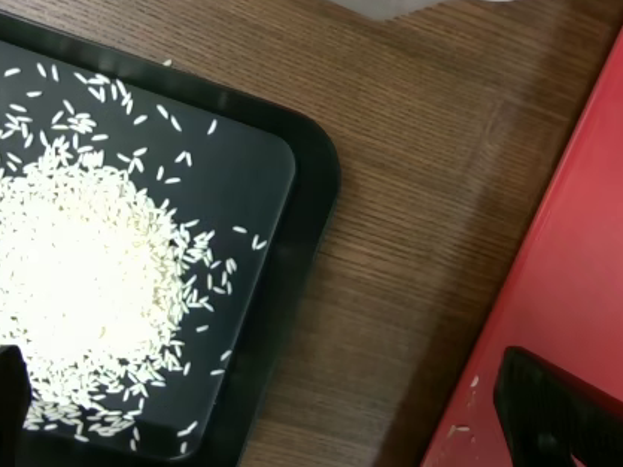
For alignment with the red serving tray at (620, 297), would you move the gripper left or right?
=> Right
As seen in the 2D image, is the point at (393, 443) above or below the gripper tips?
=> Below
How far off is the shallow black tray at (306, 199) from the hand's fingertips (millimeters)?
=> 126 millimeters
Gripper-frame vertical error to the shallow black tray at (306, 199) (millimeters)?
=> Down 22 millimeters
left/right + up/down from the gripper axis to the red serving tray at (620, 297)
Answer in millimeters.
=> Right 180 millimeters, then down 78 millimeters
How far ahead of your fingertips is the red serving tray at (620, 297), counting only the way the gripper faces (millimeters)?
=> 125 millimeters
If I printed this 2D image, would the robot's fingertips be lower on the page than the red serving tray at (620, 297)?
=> Yes
